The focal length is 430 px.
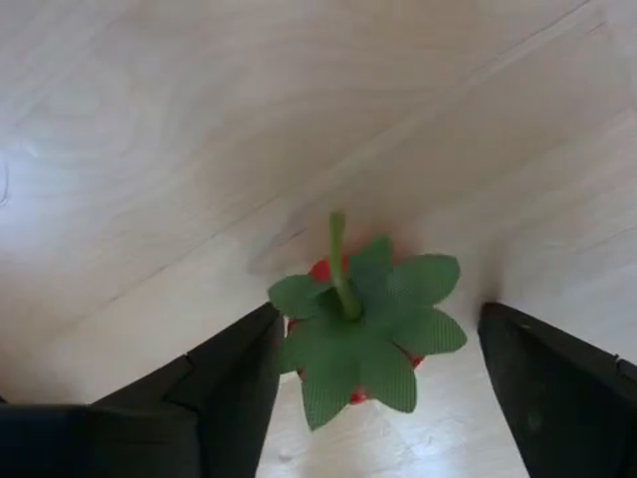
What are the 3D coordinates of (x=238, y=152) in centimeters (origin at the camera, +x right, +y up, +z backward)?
(-1.9, 2.0, -10.1)

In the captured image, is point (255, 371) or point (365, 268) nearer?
point (255, 371)

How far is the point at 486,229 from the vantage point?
101 millimetres

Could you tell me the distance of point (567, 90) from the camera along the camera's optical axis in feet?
0.279

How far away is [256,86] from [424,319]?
0.212ft

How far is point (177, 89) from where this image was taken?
9.6 cm

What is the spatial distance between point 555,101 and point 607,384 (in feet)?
0.185

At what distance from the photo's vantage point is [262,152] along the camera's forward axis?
3.95 inches

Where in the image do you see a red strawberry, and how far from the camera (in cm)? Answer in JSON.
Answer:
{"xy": [356, 331], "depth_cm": 10.0}

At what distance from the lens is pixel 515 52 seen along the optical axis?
3.27 inches

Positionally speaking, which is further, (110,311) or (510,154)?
(110,311)

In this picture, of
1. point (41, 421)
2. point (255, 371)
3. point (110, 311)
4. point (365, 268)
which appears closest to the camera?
point (41, 421)

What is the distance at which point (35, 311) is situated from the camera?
5.26 inches

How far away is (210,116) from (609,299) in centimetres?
10.6

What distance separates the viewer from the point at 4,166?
0.111 metres

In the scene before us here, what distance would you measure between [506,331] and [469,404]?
0.055 metres

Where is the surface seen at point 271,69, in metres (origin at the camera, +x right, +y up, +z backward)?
(-0.010, 0.036, -0.092)

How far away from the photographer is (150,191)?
0.109 m
